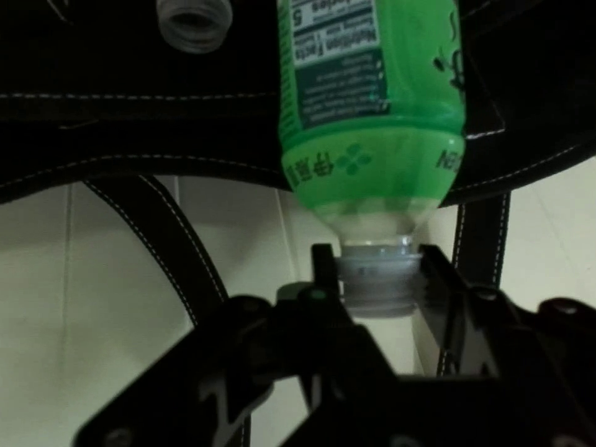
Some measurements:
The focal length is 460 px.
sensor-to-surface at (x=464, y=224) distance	306 mm
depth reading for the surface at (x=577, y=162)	246 mm
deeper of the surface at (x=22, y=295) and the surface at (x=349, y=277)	The surface at (x=22, y=295)
